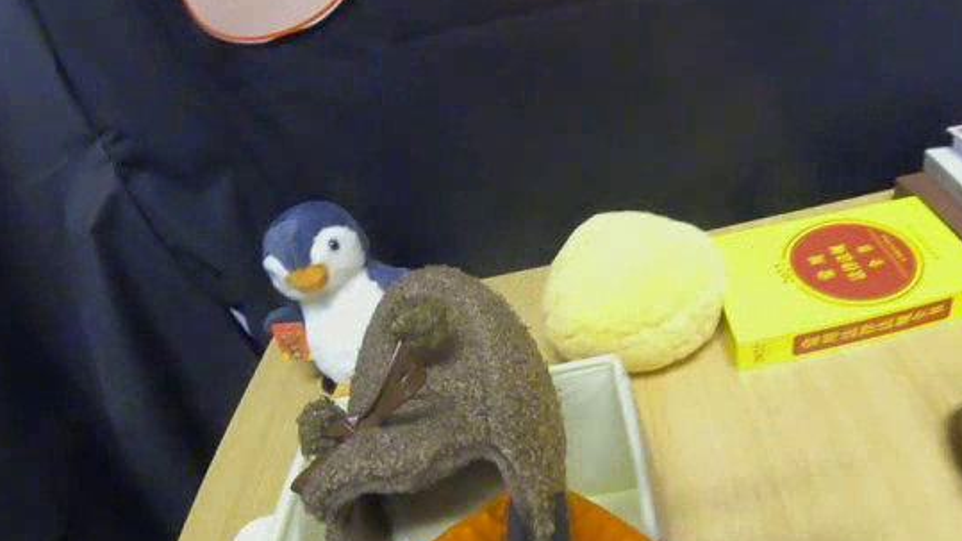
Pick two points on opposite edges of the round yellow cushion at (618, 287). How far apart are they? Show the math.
Real size ≈ 15.2 cm
Edge pixels: (549, 272), (720, 309)
Size in the image = √((720 − 549)² + (309 − 272)²) = 175 px
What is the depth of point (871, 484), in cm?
34.9
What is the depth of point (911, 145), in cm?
67.4
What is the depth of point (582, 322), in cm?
47.2
